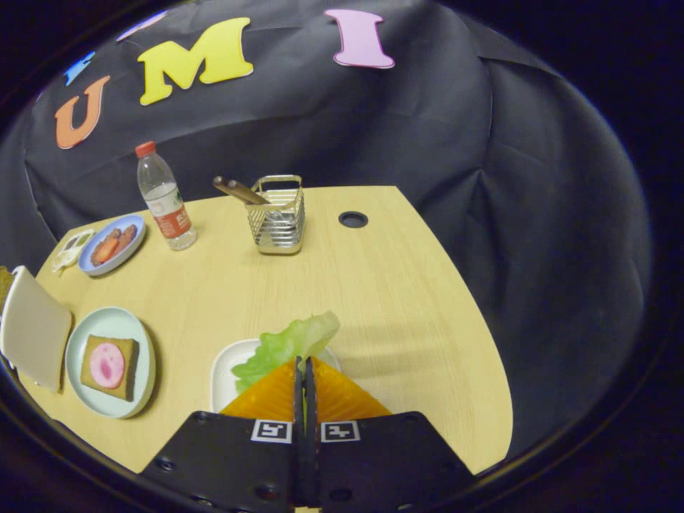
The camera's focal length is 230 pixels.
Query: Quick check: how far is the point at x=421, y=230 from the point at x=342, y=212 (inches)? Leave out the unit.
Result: 6.4
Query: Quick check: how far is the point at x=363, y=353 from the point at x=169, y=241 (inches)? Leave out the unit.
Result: 15.2
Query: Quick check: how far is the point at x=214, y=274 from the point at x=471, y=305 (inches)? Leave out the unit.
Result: 15.8
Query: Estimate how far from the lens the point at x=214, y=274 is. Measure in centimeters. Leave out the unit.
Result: 32.2
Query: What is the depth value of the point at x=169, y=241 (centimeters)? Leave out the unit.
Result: 33.2
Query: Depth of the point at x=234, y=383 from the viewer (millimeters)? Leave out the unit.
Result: 197
